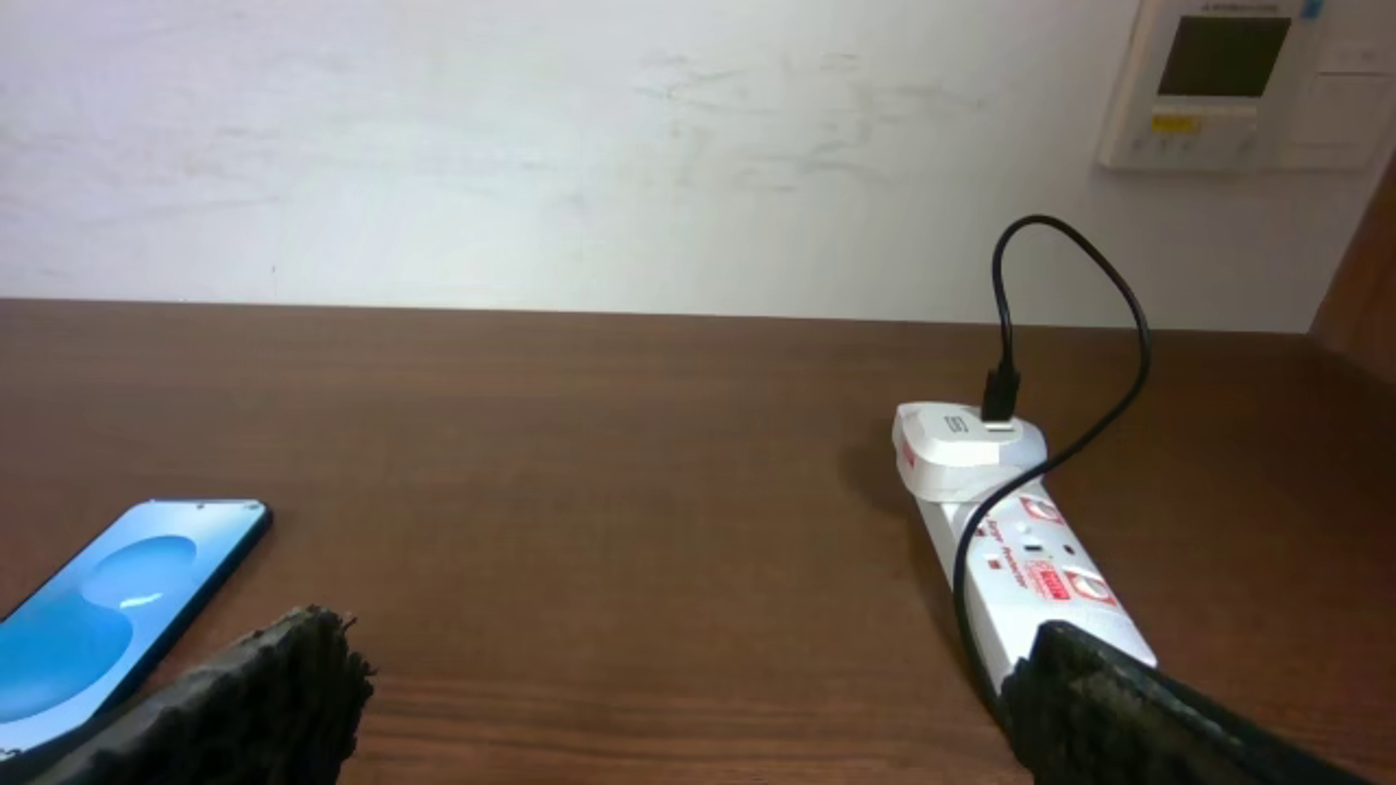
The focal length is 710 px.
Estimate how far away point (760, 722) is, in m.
0.276
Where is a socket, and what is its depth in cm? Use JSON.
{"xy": [1052, 559], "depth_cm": 32.4}
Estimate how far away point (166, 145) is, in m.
0.561
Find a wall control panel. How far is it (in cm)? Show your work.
Position in the image: (1222, 77)
Edge pixels: (1119, 82), (1300, 86)
Size in the image = sqrt((1300 - 1119)^2 + (86 - 82)^2) = 181 px
Physical size ≈ 13.6 cm
Depth = focal length * physical size / size in the image = 710 * 13.6 / 181 = 53.3 cm
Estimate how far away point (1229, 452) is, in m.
0.462
